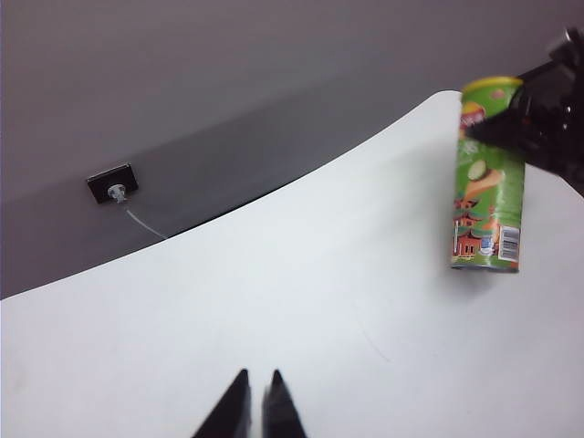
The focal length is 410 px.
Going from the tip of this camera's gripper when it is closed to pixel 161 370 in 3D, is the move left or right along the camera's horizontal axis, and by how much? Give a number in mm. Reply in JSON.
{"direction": "left", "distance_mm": 123}

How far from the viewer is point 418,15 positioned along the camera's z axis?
980 mm

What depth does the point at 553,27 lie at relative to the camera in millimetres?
1469

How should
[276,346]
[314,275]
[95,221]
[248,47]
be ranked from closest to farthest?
1. [276,346]
2. [314,275]
3. [248,47]
4. [95,221]

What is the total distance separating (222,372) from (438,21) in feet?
3.288

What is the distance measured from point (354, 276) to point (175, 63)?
491 mm

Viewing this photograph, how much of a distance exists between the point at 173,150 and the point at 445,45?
797mm

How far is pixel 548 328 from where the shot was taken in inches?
18.39

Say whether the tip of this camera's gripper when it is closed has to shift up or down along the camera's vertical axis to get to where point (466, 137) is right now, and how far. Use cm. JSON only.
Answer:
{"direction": "up", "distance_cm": 12.6}

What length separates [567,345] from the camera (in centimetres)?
45.9

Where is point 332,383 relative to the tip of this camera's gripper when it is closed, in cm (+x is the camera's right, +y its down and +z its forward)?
(4.2, 12.4, 31.7)

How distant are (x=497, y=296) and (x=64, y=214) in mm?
793

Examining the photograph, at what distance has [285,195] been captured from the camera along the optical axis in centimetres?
51.8

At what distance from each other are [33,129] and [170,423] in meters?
0.528

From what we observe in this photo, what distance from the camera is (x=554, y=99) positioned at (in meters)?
0.390

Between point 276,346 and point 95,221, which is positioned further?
point 95,221

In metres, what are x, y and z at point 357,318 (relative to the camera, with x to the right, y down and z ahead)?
(0.062, 0.107, 0.448)

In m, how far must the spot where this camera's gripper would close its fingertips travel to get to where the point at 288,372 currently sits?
0.337

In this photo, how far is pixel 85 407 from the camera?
1.237ft

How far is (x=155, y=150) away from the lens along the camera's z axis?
842 mm

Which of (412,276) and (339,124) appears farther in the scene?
(339,124)

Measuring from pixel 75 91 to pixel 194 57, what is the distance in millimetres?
200

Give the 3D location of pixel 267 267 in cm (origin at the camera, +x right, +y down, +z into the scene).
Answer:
(-3.6, 5.4, 46.7)

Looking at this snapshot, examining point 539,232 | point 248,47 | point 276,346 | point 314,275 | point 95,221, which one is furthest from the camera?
point 95,221

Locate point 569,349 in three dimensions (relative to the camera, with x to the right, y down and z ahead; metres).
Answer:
(0.297, 0.142, 0.458)

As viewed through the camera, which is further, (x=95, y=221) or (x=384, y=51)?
(x=384, y=51)

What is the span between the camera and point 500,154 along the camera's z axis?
419 millimetres
